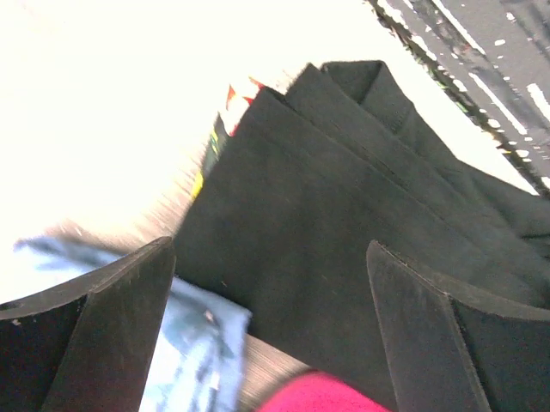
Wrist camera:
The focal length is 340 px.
**Question:** Estimate how far pixel column 191, row 361 lies from pixel column 329, row 81 in the physical scene.
[A] 0.486m [B] 0.299m [C] 0.184m
**Answer:** [C] 0.184m

**Question:** The black garment @ column 326, row 215 from pixel column 259, row 357, distance?
[A] 0.292m [B] 0.149m [C] 0.076m
**Answer:** [B] 0.149m

**Question:** What's the length of the vector from pixel column 435, row 344 to pixel column 30, row 173?
[A] 0.252m [B] 0.065m [C] 0.128m
**Answer:** [A] 0.252m

**Question:** Guess how far pixel column 435, row 344 is from the lens.
[A] 0.138m [B] 0.086m
**Answer:** [B] 0.086m

**Question:** Distance, pixel column 348, row 269 to pixel column 489, row 367?
[A] 0.217m [B] 0.133m
**Answer:** [B] 0.133m

**Question:** Please tell me the depth of the black garment @ column 326, row 215 as seen from the camera.
[A] 0.673m [B] 1.266m [C] 0.358m [D] 0.190m
**Answer:** [D] 0.190m

**Question:** does pixel column 348, row 269 sit closer to the lens than pixel column 259, row 357 does
[A] Yes [B] No
**Answer:** [A] Yes

**Question:** Pixel column 329, row 81 is less than 0.4m from camera, true?
[A] No [B] Yes
**Answer:** [B] Yes

